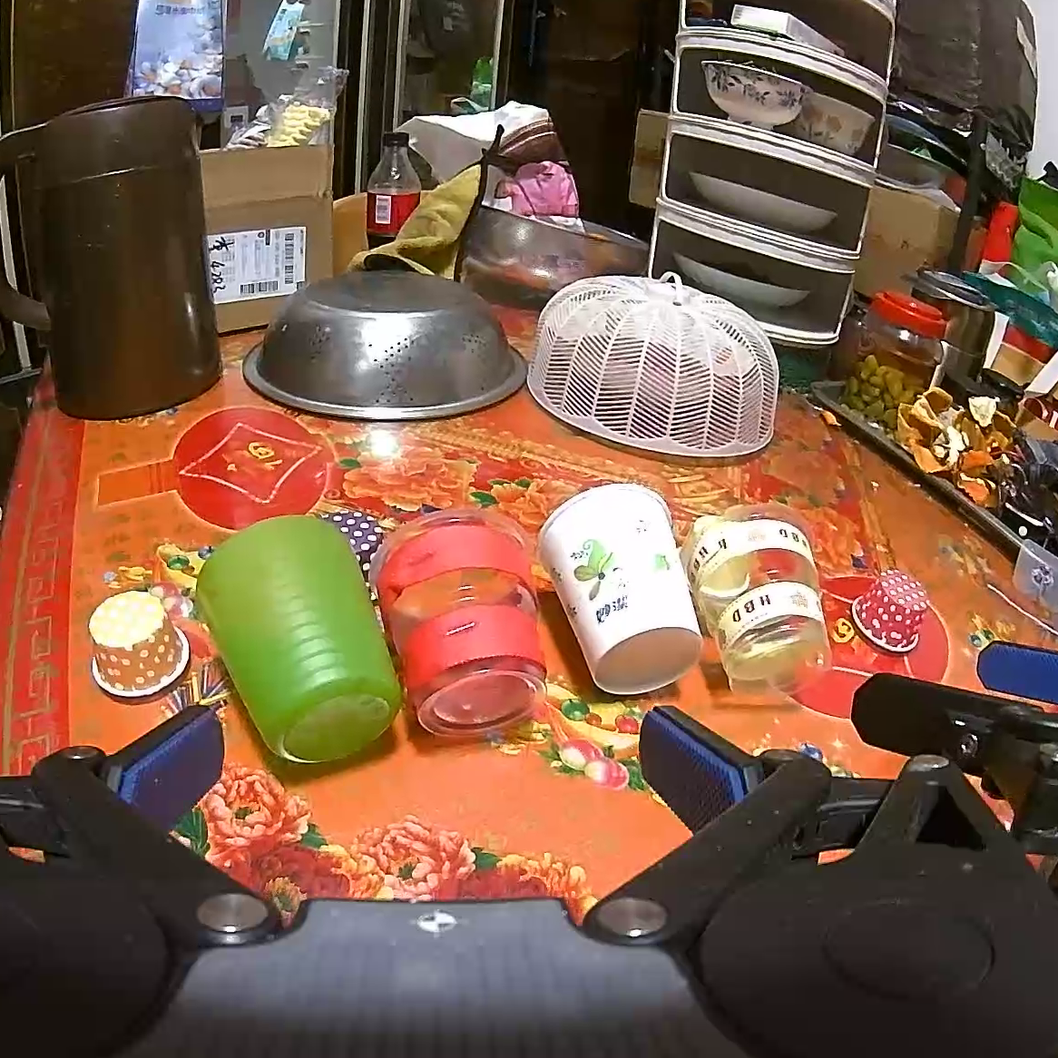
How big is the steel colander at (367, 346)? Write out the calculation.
Physical size ≈ 22.3 cm
Edge pixels: (256, 346), (509, 346)
Size in the image = 509 - 256 = 253 px
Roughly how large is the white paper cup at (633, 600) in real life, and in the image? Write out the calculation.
Physical size ≈ 9.9 cm
Edge pixels: (584, 491), (670, 683)
Size in the image = sqrt((670 - 584)^2 + (683 - 491)^2) = 210 px
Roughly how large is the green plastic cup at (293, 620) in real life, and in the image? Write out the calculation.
Physical size ≈ 9.9 cm
Edge pixels: (250, 527), (355, 751)
Size in the image = sqrt((355 - 250)^2 + (751 - 527)^2) = 247 px
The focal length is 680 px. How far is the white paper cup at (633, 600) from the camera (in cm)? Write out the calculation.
Distance from the camera = focal length * physical size / size in the image = 680 * 9.9 / 210 = 32.1 cm
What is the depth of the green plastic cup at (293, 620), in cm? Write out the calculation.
Distance from the camera = focal length * physical size / size in the image = 680 * 9.9 / 247 = 27.3 cm
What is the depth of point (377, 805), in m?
0.257
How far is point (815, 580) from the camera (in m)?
0.290
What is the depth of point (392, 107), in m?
1.000
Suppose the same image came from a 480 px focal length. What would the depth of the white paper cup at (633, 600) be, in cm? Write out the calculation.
Distance from the camera = focal length * physical size / size in the image = 480 * 9.9 / 210 = 22.6 cm
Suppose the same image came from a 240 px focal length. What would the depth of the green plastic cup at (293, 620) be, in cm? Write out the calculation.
Distance from the camera = focal length * physical size / size in the image = 240 * 9.9 / 247 = 9.6 cm
